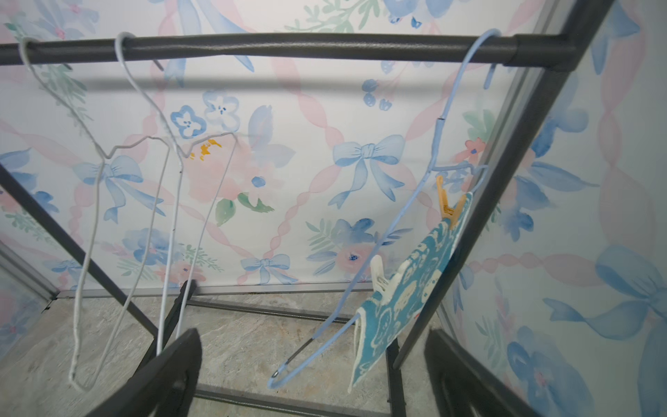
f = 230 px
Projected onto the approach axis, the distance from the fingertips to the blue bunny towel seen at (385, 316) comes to 13.6 cm.
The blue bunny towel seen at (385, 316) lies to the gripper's right.
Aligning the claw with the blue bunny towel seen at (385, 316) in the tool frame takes 7.9 cm right and 14.7 cm down.
